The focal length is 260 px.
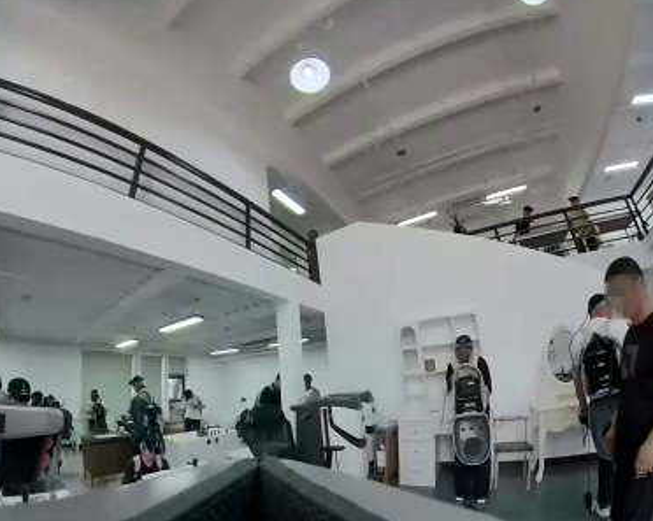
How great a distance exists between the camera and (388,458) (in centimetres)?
241.5

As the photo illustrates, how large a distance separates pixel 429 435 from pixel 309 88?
446.8cm

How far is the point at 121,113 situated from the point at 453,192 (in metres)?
7.779

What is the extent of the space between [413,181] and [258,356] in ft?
20.839

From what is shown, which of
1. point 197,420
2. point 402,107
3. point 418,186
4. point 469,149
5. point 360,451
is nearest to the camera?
point 360,451

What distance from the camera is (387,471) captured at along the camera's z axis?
2335 mm

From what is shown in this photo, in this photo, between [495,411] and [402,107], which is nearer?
[495,411]

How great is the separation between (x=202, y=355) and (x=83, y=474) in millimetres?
3847

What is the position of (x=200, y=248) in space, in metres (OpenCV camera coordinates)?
(-1.169, -0.156, 2.361)

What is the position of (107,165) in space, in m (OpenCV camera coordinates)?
(-1.917, -1.006, 1.960)

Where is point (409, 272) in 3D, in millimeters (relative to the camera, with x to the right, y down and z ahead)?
(1128, 141, 3676)

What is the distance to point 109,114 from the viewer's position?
2144 mm

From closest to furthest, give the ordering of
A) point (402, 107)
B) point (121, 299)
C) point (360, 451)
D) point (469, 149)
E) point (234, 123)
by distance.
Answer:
point (360, 451) < point (121, 299) < point (234, 123) < point (402, 107) < point (469, 149)

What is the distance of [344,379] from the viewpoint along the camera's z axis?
3.547 m

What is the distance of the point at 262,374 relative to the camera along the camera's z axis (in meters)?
6.617

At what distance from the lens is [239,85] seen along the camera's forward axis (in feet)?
14.192

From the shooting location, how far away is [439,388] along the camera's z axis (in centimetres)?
295.0

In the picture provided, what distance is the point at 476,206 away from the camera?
7818mm

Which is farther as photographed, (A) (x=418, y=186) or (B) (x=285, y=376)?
(A) (x=418, y=186)

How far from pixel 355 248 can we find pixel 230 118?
109.60 inches

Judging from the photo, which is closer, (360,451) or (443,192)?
(360,451)

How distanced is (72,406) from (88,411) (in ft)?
1.277

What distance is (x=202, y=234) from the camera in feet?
7.939
